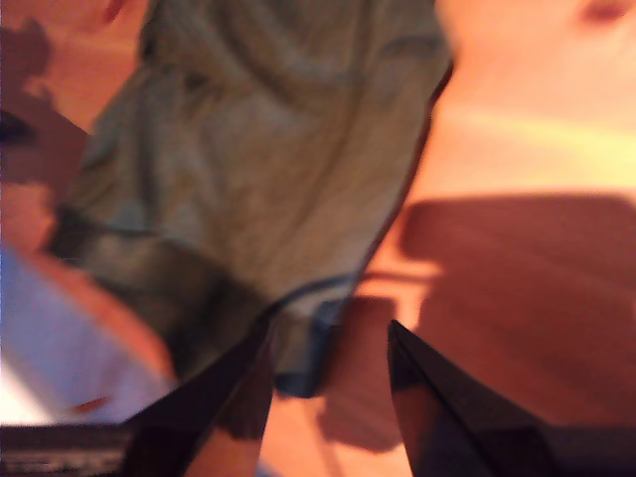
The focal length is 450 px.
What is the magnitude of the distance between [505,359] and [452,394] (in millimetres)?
80

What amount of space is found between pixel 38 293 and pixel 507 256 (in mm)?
340

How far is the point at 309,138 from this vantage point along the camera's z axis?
0.677 ft

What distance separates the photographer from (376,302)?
187 mm

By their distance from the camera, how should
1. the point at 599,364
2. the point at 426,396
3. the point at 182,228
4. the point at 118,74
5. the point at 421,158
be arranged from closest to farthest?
the point at 426,396, the point at 599,364, the point at 421,158, the point at 182,228, the point at 118,74

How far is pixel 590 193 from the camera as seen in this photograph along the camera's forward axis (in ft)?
0.486

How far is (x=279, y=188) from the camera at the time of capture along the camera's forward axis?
0.214m

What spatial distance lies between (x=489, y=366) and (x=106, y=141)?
0.780 feet

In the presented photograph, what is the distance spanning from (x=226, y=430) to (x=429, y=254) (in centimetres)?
11.1

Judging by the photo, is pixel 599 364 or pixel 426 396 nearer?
pixel 426 396

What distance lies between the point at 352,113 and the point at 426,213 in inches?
2.15

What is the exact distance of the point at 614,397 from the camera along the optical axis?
0.461 ft

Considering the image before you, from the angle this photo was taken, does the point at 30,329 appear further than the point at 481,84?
Yes

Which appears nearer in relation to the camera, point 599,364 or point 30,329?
point 599,364

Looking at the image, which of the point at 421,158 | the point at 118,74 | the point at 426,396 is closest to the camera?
the point at 426,396

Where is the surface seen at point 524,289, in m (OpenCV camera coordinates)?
(0.069, 0.018, 0.157)

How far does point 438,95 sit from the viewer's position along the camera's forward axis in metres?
0.179

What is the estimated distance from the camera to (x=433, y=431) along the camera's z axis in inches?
3.64

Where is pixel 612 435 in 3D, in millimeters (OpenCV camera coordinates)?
(36, 24, 56)

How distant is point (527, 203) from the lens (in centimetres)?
15.8

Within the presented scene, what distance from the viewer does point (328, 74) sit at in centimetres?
20.3

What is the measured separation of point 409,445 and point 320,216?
0.112 m

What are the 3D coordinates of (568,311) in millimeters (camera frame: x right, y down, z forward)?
(80, 24, 149)
